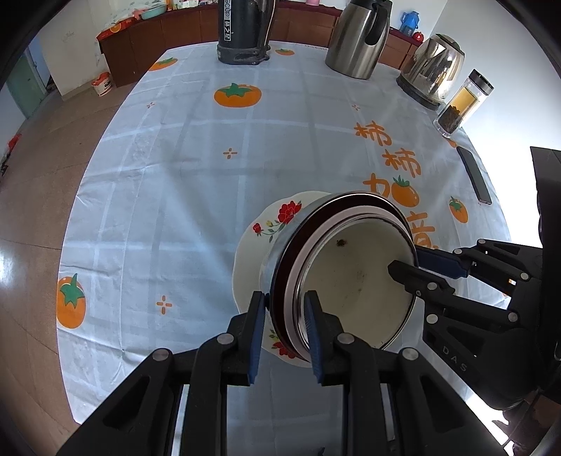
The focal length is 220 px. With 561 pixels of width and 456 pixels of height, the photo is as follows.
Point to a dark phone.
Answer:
[474, 175]

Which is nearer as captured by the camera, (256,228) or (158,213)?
(256,228)

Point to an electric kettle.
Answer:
(433,66)

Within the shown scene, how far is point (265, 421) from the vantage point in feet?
0.597

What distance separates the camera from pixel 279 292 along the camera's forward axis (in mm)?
115

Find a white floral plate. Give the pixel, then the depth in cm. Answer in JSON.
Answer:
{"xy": [252, 245], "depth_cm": 20.4}

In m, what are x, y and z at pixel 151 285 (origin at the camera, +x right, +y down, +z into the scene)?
(-0.154, 0.051, 0.216)

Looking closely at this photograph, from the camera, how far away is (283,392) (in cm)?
19.7

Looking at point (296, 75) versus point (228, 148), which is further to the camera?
point (296, 75)

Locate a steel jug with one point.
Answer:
(361,38)

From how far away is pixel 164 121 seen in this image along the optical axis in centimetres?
29.6

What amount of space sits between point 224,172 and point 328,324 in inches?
9.66

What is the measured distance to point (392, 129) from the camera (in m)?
0.351

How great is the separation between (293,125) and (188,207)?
0.210 m

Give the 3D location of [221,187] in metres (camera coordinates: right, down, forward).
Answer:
(-0.079, -0.070, 0.265)

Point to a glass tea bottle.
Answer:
(462, 104)

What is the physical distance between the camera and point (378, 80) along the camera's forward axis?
0.429 m

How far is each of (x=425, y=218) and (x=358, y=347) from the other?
1.005 feet

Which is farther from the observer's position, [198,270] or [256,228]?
[198,270]

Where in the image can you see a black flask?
(242, 31)

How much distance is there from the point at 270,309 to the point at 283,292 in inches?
0.50

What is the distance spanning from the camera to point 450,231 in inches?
11.49

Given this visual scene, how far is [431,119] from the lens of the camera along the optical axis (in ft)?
1.344
